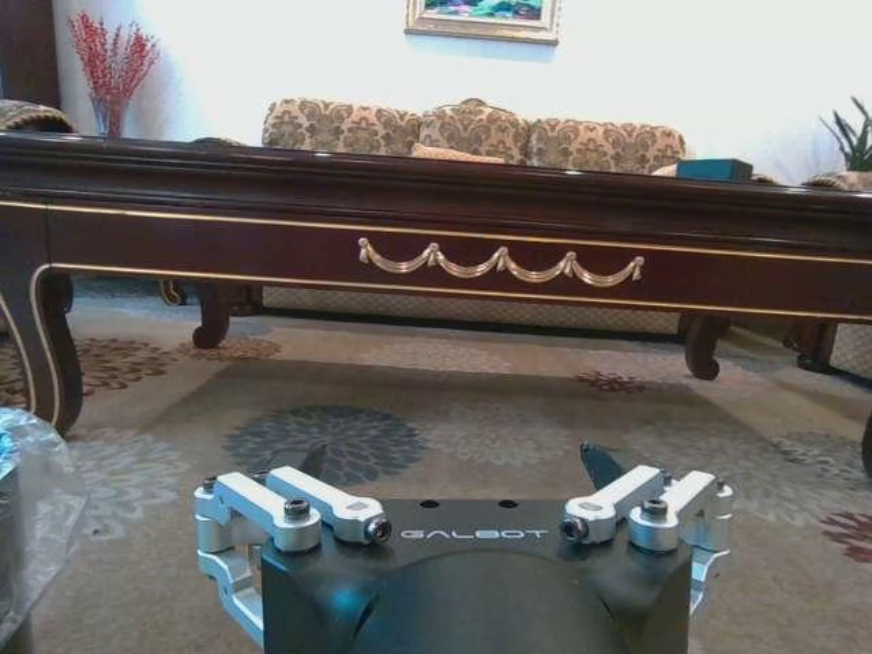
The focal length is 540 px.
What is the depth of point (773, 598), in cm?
64.9
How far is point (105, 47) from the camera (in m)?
2.605
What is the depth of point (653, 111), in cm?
282.2
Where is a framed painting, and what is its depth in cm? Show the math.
Position in the image: (483, 23)
Opposite edges: (406, 22), (557, 22)
Size in the image = 557 - 406 = 151 px
Real size ≈ 78.2 cm
Depth = focal length × real size / size in the image = 540 × 78.2 / 151 = 279.7 cm
